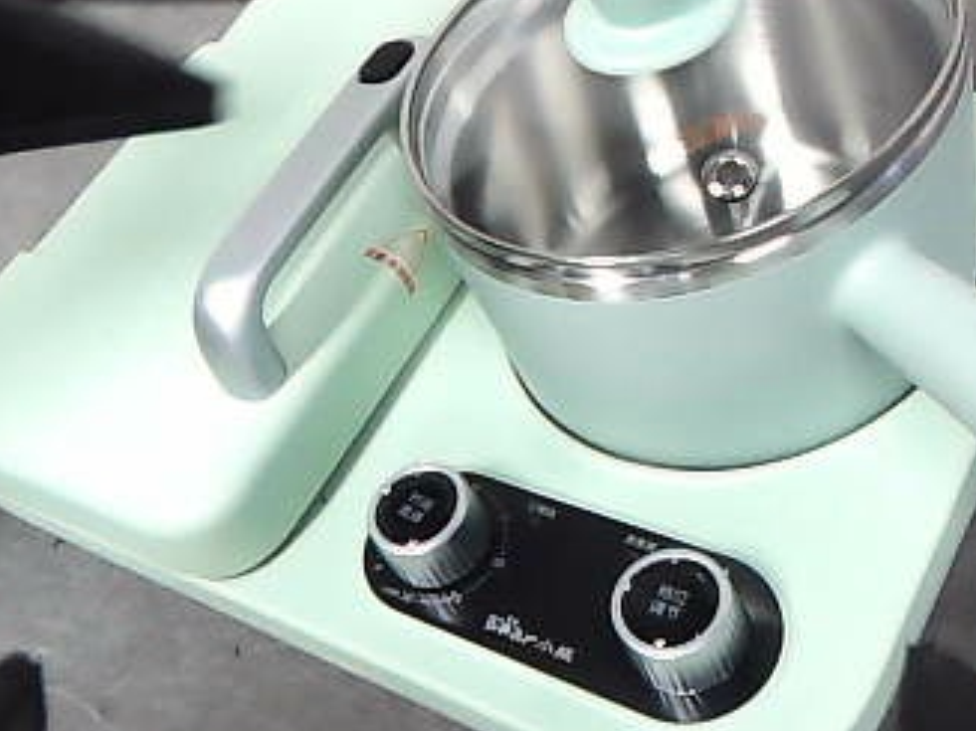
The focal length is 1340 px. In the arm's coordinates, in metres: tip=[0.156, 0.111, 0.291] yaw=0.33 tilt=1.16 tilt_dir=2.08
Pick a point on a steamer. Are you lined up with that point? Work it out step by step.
Steamer: at (744, 362)
Spot straight below the gripper: below the picture
Gap right in the picture ≈ 0.011 m
Gap up in the picture ≈ 0.181 m
Picture right, in the arm's axes = (cos(yaw), sin(yaw)) = (cos(0.33), sin(0.33)) = (0.946, 0.324)
Picture up, in the arm's axes = (-sin(yaw), cos(yaw)) = (-0.324, 0.946)
Move = gap right * picture right + gap up * picture up = 0.011 * (0.946, 0.324) + 0.181 * (-0.324, 0.946) = (-0.048, 0.175) m
Target = tip + move = (0.156, 0.111) + (-0.048, 0.175) = (0.108, 0.286) m
Length of the move = sqrt((-0.048)^2 + 0.175^2) = 0.181 m
Lined up (within 0.02 m)? 0.181 >= 0.02, so no
